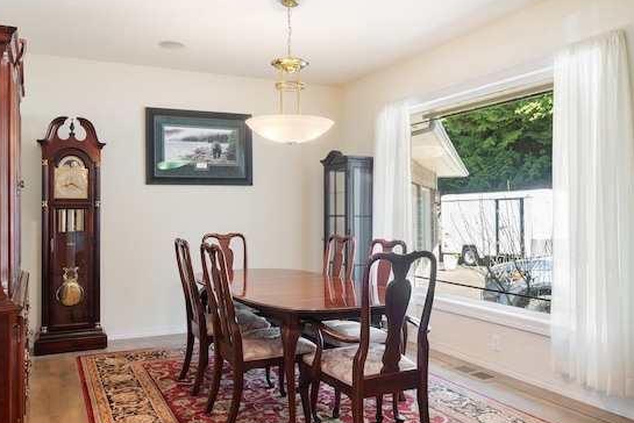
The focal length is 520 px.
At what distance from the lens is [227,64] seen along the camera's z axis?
4954mm

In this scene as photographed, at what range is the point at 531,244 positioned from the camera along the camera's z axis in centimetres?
395

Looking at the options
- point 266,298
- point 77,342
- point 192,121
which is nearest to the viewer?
point 266,298

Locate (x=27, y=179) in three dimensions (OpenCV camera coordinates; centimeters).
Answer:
(-251, -28, 447)

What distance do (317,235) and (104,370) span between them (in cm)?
270

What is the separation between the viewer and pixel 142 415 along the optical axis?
2.94m

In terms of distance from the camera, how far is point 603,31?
3.19 meters

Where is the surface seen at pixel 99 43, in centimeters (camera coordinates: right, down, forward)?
(-179, -139, 428)

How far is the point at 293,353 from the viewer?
2632 mm

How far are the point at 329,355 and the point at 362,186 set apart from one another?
9.06 feet

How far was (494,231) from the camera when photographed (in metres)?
4.27

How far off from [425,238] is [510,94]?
1509 millimetres

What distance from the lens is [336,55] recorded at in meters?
4.71

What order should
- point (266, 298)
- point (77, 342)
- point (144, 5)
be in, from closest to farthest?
point (266, 298) → point (144, 5) → point (77, 342)

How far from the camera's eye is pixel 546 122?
3821mm

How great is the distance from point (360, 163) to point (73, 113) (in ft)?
8.85

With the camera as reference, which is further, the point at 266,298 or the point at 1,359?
the point at 266,298

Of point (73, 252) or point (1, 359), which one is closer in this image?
point (1, 359)

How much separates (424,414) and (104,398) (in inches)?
78.4

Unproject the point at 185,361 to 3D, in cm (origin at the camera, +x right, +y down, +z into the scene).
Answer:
(-91, 105, 359)

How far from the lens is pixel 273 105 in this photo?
5.60 meters

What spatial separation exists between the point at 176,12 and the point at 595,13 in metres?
2.69

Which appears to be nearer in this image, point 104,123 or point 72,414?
point 72,414
